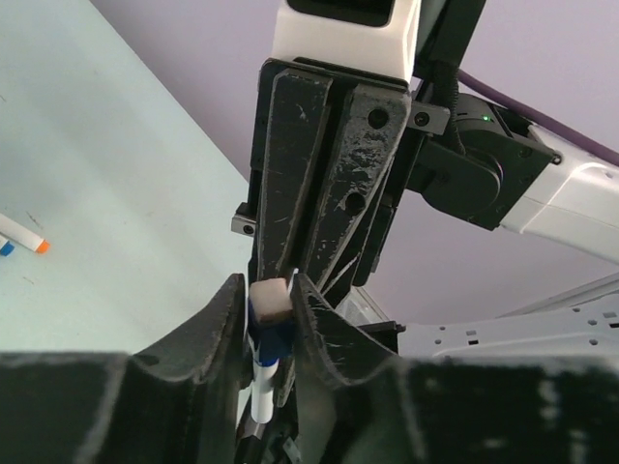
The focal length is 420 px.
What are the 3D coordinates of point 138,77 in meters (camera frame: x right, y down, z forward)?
(-0.233, -0.211, 0.548)

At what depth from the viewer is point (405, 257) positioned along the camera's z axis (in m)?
0.717

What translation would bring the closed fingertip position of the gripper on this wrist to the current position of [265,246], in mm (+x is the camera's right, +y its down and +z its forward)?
(-2, -13, 14)

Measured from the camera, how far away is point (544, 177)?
24.8cm

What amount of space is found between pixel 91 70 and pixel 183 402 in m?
0.543

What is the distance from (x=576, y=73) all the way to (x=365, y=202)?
1.704ft

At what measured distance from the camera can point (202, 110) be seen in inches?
25.26

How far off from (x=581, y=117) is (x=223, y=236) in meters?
0.485

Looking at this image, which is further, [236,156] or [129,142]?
[236,156]

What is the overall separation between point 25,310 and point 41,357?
329 mm

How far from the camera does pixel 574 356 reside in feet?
1.111

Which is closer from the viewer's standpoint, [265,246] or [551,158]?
[265,246]

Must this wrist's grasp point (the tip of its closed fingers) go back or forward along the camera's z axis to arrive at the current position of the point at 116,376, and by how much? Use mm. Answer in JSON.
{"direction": "back", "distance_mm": 112}

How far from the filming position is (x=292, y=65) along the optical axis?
16.5 centimetres

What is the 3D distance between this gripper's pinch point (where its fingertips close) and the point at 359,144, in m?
0.062

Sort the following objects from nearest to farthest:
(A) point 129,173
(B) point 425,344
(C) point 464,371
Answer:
1. (C) point 464,371
2. (B) point 425,344
3. (A) point 129,173

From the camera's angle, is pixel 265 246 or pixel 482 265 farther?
pixel 482 265

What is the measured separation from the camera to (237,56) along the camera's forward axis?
23.40 inches

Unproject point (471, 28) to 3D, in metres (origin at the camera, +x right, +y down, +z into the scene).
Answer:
(0.083, -0.105, 0.221)

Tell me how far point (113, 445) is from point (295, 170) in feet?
0.442

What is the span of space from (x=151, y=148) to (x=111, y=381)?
512 mm

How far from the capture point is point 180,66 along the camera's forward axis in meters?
0.613

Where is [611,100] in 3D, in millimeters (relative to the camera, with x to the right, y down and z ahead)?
(374, -164, 545)

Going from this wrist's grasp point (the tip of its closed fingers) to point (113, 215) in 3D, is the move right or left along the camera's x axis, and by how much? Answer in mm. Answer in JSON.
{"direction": "left", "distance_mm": 184}

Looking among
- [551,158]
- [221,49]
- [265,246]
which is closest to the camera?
[265,246]

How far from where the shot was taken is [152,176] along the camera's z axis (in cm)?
47.9

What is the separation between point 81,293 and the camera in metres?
0.340
